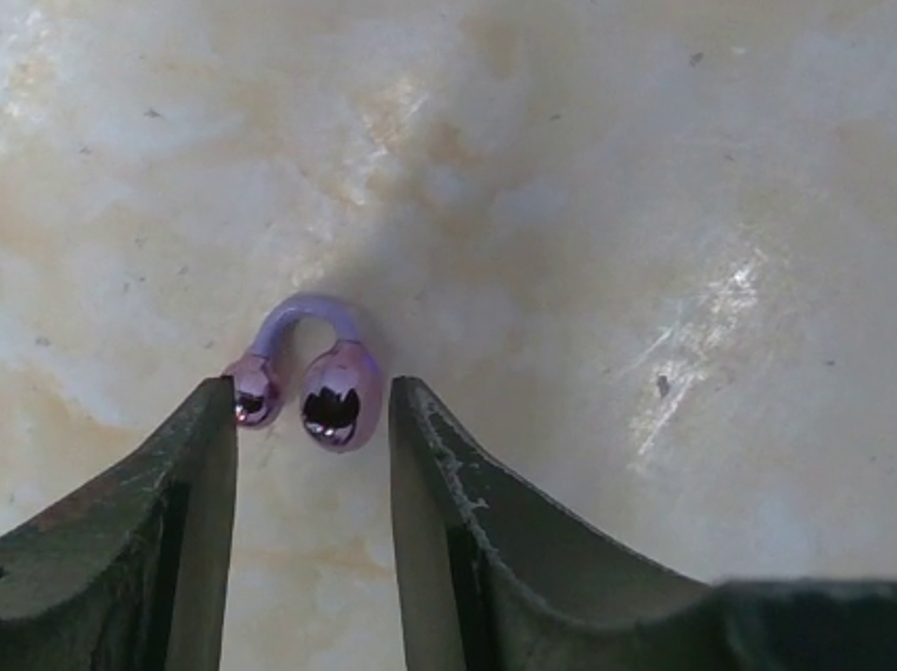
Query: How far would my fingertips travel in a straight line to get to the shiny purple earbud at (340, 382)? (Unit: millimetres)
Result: 8 mm
